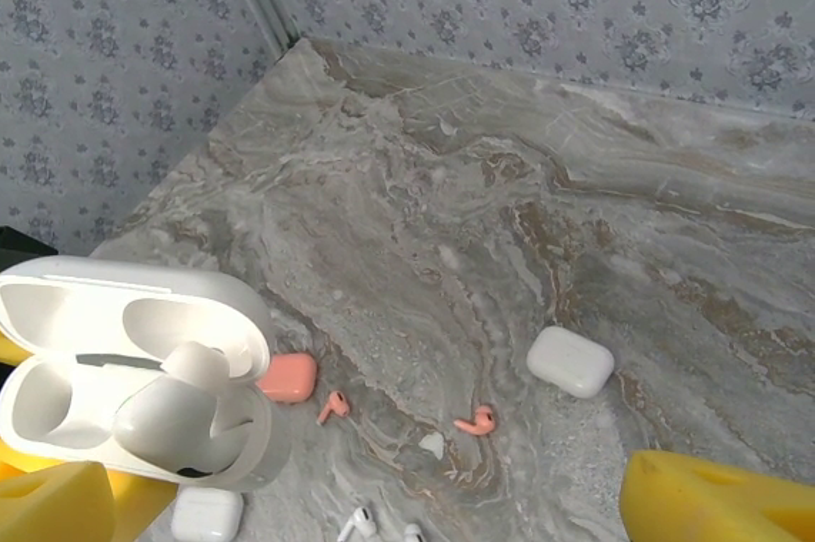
Q: What's the approach distance from the fingertips to the white case at (x=64, y=307), in centimeters? A rough figure will do.
A: 3 cm
Q: Give the depth of the white earbud at (x=360, y=519) relative to the camera. In centimeters, please. A rough figure will do.
A: 41 cm
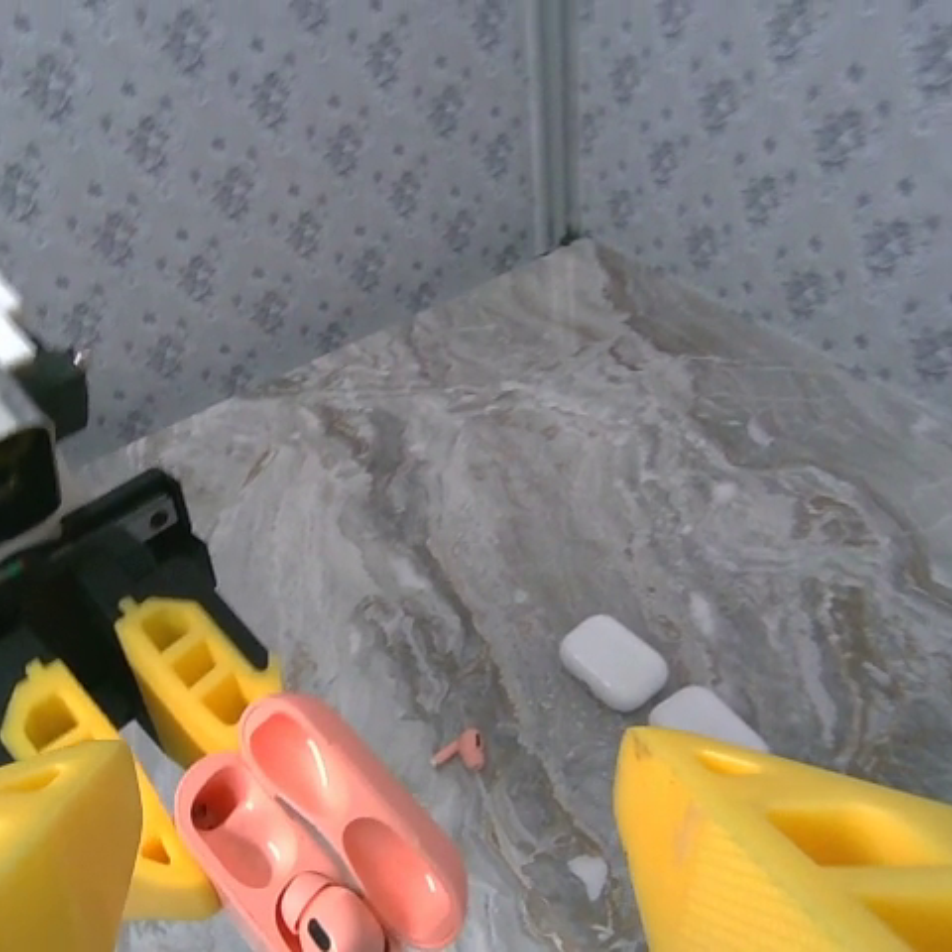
Q: What's the approach distance from the fingertips to the earbud at (x=332, y=921), in centimeters? A rough figure will do.
A: 2 cm
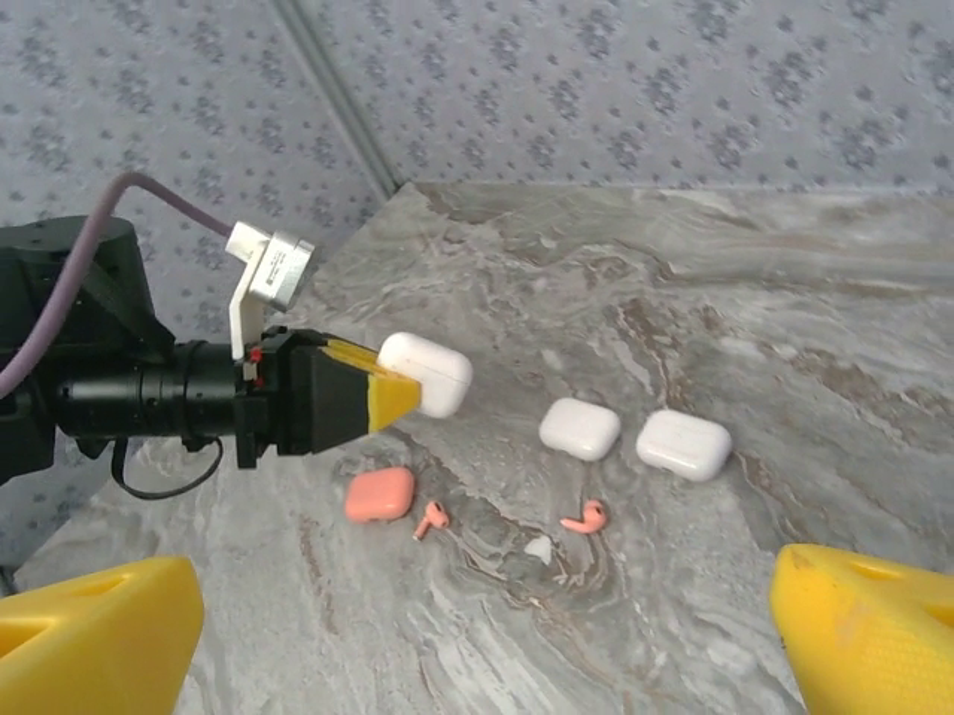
Q: What's the approach distance from the fingertips to the earbud at (x=594, y=514), in centimeters? A rough figure will do.
A: 24 cm
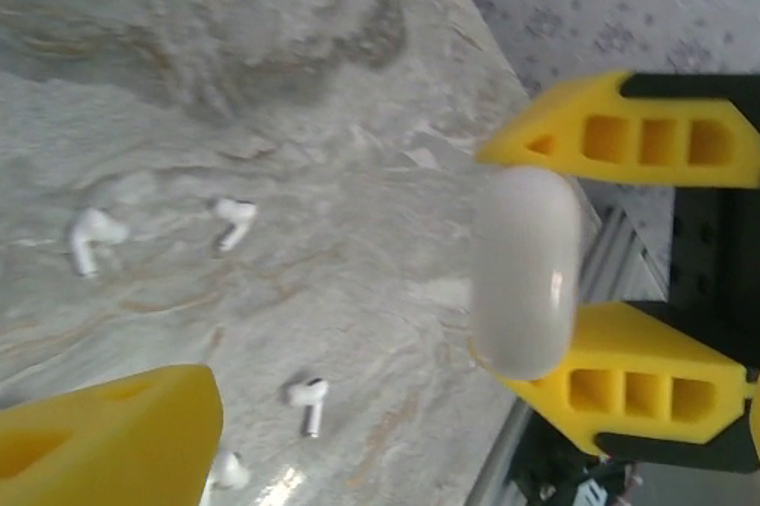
Q: What's the approach distance from the fingertips to the earbud at (x=95, y=228), in centimeters? A rough figure will do.
A: 17 cm
